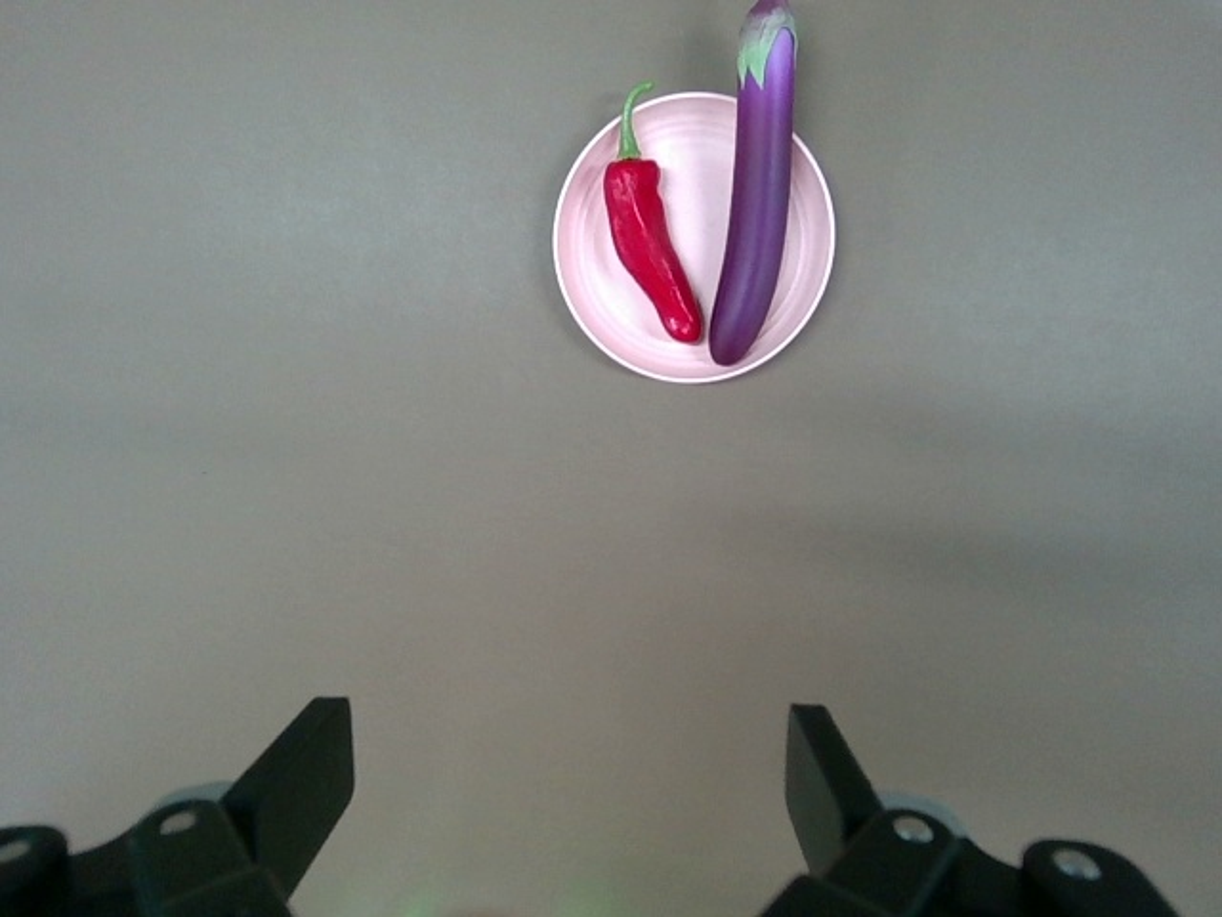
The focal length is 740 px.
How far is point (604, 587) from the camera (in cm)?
60.6
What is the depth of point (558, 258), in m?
0.53
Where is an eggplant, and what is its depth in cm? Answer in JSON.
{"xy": [753, 256], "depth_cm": 49.2}
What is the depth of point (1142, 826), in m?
0.62
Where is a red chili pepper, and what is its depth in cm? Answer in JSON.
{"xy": [631, 180], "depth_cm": 49.8}
